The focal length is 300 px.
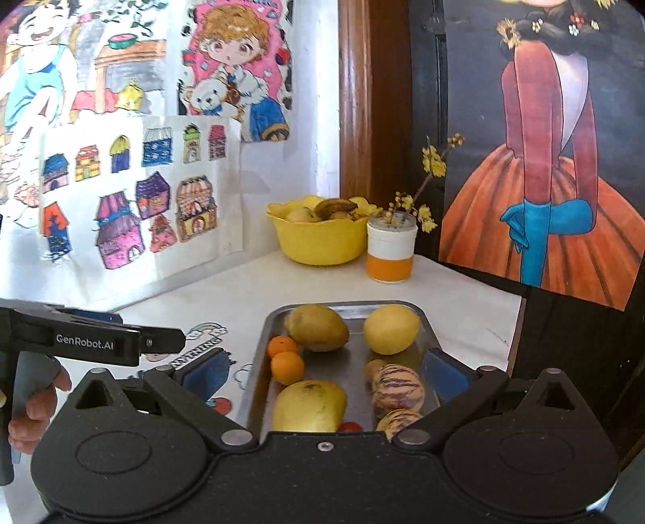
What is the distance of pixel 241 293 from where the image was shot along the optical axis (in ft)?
1.508

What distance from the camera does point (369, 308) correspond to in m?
0.393

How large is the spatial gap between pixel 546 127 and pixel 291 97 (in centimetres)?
58.0

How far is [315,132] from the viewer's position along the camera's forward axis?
62.0 cm

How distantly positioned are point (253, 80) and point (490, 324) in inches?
22.30

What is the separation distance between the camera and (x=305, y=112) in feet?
1.905

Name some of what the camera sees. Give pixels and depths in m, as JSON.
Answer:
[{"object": "small oranges", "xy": [287, 367], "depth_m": 0.273}, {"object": "striped fruit", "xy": [397, 390], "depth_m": 0.221}, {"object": "yellow bowl", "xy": [321, 242], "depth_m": 0.489}, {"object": "tray", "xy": [258, 363], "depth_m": 0.295}]

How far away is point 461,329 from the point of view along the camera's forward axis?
0.364 m

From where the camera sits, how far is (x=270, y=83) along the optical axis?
1.592 feet

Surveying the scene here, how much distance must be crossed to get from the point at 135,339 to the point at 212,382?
0.211 ft

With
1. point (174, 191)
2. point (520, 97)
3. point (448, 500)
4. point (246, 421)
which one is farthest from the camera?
point (520, 97)

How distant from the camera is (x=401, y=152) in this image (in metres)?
0.674

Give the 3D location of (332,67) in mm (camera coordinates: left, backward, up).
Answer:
(-15, -537, 457)

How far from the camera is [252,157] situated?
1.689ft

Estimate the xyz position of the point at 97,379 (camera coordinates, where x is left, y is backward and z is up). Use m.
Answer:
(0.069, -0.068, -0.031)

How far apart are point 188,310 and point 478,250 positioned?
2.222ft

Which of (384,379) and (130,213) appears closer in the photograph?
(384,379)

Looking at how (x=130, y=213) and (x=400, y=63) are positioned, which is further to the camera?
(x=400, y=63)
